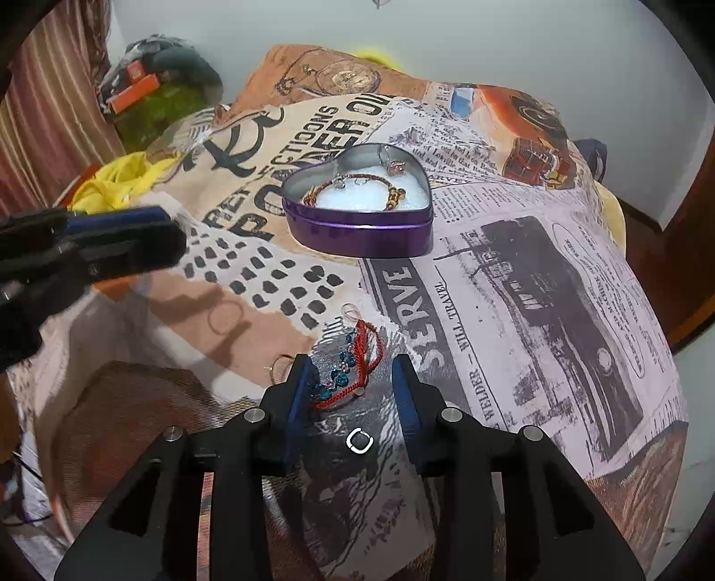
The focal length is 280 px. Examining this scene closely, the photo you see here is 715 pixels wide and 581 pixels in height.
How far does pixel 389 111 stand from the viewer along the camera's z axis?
26.9 centimetres

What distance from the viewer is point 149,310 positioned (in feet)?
0.43

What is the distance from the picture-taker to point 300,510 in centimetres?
8.6

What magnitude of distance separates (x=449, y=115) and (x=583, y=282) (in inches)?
15.93

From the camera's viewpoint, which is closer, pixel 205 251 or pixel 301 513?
pixel 301 513

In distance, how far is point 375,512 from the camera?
0.09 meters

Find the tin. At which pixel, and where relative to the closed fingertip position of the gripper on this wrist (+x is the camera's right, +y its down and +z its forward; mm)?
(358, 233), offset (4, -72, 26)

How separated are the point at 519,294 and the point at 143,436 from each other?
21.7 cm

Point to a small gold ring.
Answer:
[280,365]

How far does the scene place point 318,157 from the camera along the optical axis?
0.22 metres

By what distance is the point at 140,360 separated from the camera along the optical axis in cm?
11.3

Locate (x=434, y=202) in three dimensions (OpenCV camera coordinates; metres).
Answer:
(0.066, -0.072, 0.197)

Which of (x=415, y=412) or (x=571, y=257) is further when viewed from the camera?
(x=571, y=257)

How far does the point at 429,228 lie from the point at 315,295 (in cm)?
7.6

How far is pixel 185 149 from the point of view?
28.60 inches

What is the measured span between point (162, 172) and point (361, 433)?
0.59 meters

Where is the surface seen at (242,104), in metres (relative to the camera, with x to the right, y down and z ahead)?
(-0.224, -0.403, 0.450)

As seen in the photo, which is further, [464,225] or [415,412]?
[464,225]

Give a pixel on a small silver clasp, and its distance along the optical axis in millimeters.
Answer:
[360, 440], 105 millimeters

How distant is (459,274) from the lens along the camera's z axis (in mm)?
152
